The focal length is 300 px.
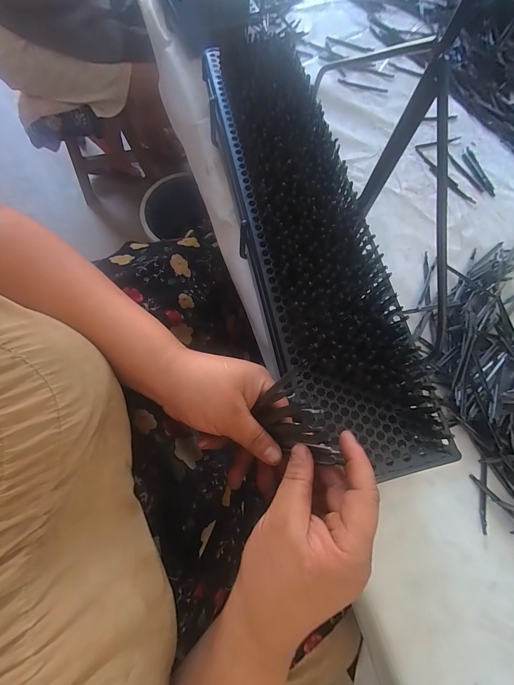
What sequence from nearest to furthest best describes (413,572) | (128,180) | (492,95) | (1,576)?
(1,576) → (413,572) → (492,95) → (128,180)

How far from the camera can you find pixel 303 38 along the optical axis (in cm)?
59.3

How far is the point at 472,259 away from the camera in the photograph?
0.460 metres

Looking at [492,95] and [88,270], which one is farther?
[492,95]

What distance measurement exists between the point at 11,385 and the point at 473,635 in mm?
481

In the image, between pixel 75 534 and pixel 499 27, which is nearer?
pixel 75 534

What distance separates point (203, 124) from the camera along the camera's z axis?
51.4 centimetres

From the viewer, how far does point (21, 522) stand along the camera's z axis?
0.532 ft

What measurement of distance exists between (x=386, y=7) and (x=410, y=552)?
1016 mm

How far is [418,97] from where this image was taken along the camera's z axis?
10.65 inches

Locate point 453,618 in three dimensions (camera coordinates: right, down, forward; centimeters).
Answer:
(20.8, 29.1, 32.1)

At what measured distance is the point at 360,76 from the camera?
0.585 m

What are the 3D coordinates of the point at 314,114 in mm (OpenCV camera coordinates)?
(74, -291, 388)

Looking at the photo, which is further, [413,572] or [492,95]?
[492,95]

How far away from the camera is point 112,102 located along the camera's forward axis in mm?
719

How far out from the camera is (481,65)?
0.610m

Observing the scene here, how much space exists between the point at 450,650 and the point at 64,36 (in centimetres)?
120.9

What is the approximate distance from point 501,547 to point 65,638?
0.426 meters

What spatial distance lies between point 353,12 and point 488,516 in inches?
37.28

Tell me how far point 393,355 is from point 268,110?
0.329 metres

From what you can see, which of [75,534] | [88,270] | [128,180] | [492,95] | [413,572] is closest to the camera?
[75,534]

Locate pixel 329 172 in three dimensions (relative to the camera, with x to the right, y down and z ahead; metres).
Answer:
(0.084, -0.197, 0.352)

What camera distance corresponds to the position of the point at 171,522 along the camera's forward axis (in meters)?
0.287
